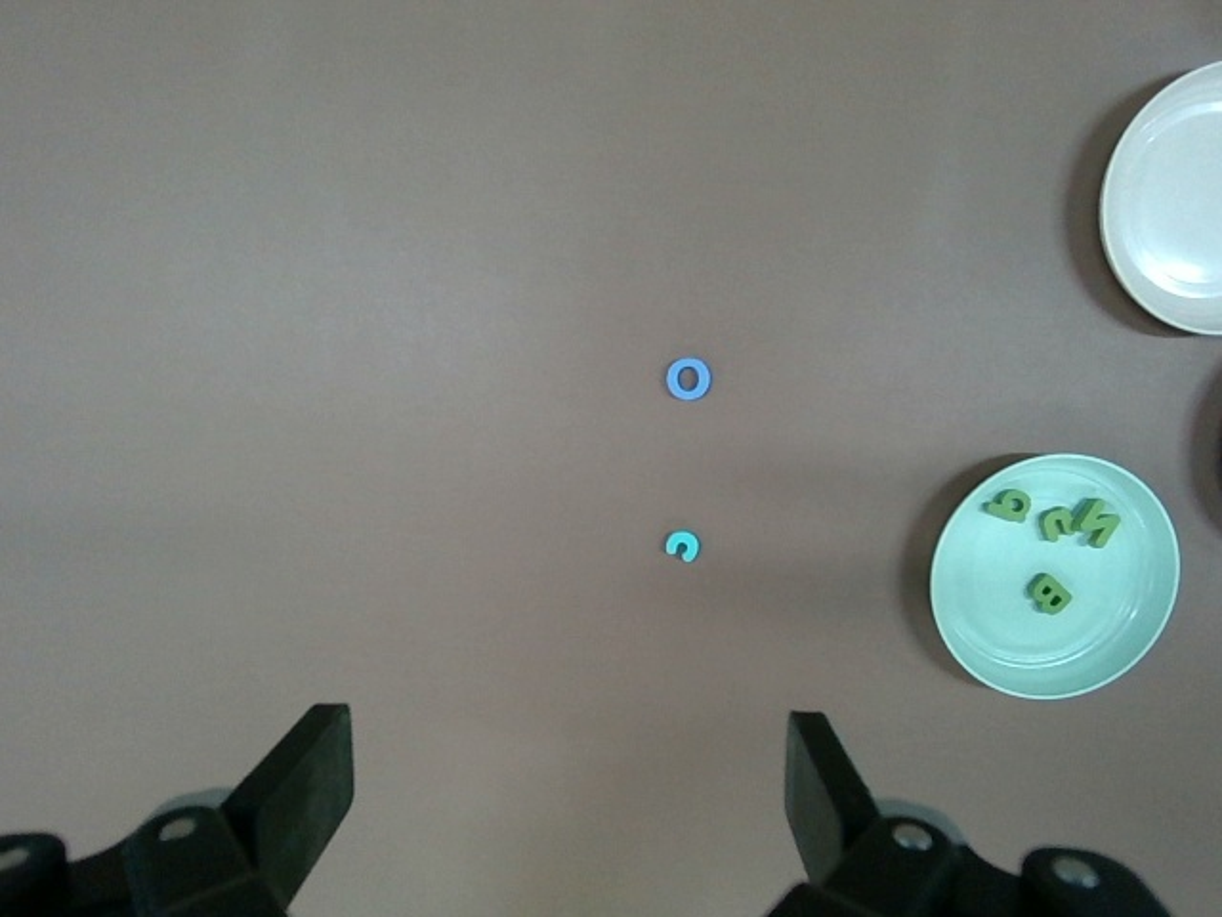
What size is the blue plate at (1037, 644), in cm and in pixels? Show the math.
Real span ≈ 19.4 cm
Opposite edges: (930, 576), (1179, 576)
Span in pixels = 1179 − 930 = 249 px
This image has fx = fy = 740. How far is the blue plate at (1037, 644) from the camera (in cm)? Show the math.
Distance from the camera = focal length × real span / span in pixels = 740 × 19.4 / 249 = 57.7 cm
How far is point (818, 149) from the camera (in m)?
0.560
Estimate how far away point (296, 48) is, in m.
0.543
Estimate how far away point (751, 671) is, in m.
0.609
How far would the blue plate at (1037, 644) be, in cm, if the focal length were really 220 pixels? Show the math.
Distance from the camera = focal length × real span / span in pixels = 220 × 19.4 / 249 = 17.1 cm
